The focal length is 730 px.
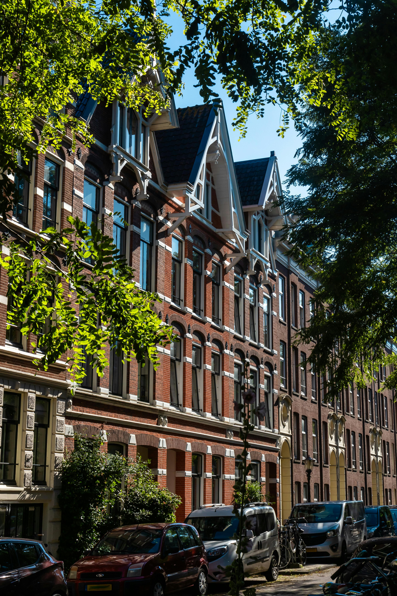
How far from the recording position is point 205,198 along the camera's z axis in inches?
1203

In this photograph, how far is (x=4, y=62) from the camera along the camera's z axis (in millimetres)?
12008

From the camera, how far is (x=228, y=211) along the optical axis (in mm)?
31250

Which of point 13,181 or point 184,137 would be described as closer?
point 13,181

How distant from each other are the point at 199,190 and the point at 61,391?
1218cm

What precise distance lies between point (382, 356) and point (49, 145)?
11.4 meters

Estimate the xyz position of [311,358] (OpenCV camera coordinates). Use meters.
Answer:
(3.23, 1.73, 20.88)

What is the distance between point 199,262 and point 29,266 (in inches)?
450

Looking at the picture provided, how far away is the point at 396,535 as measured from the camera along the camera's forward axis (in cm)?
1769

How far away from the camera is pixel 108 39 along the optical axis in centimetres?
1289

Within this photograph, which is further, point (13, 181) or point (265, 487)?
point (265, 487)

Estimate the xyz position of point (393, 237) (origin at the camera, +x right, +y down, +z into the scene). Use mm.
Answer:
(5135, -1600, 19344)

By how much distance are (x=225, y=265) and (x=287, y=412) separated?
11179 millimetres

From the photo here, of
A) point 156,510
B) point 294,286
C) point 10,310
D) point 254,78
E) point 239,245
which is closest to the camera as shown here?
point 254,78

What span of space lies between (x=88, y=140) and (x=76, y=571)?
9109 mm

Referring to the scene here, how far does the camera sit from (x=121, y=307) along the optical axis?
13023 mm

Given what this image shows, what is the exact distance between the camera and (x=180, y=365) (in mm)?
27172

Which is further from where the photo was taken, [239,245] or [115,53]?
[239,245]

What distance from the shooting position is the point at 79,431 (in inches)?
798

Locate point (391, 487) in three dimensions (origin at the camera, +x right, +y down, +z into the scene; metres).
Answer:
(16.61, 16.24, 62.97)

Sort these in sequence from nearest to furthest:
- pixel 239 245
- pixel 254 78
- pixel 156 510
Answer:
pixel 254 78, pixel 156 510, pixel 239 245

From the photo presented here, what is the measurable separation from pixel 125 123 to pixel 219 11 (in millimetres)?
13097

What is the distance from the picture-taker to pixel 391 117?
15.2 m
